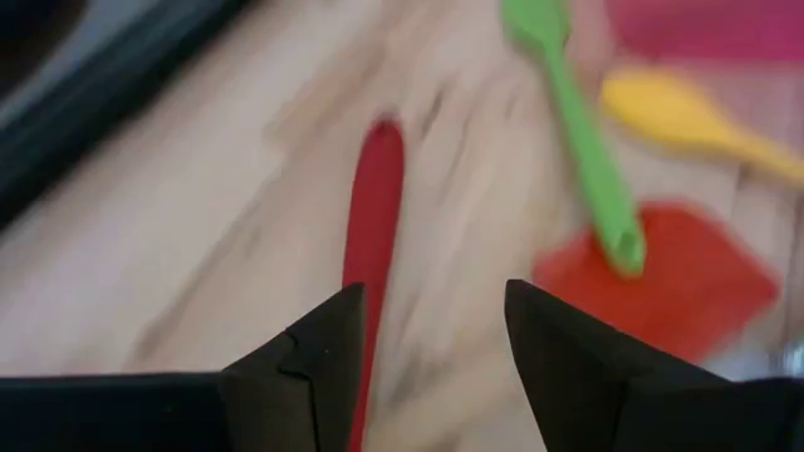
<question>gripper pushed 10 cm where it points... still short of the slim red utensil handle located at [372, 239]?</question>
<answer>No.</answer>
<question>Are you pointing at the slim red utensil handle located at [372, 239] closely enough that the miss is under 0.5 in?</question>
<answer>No.</answer>
